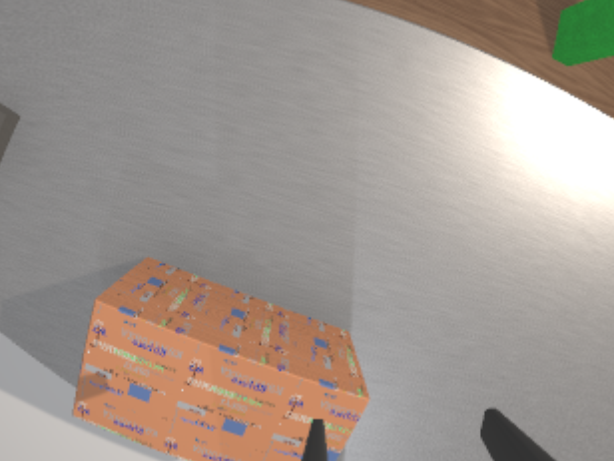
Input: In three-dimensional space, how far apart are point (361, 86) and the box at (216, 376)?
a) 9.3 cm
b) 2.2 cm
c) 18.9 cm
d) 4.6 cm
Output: c)
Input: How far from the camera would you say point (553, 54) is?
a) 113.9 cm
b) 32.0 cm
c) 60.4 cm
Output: a)
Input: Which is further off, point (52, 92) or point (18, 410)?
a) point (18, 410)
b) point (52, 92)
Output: a)
